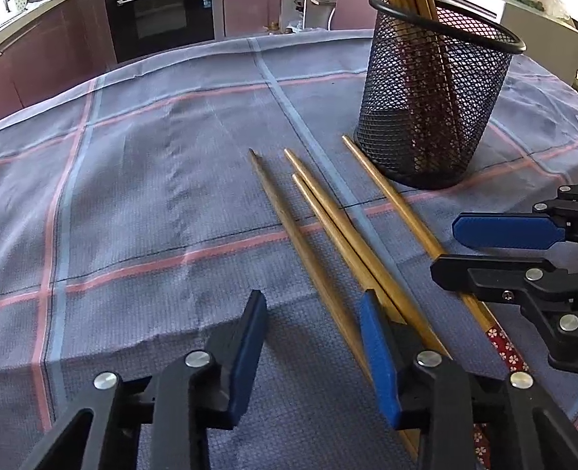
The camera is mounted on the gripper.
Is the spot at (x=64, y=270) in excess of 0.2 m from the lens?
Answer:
no
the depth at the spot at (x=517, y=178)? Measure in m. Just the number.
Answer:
0.179
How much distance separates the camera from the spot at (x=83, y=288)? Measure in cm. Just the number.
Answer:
13.0
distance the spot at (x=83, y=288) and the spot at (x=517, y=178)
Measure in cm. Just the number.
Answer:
27.4
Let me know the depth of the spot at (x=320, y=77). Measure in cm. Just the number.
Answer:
25.2
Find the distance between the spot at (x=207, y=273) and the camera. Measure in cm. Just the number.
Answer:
13.8
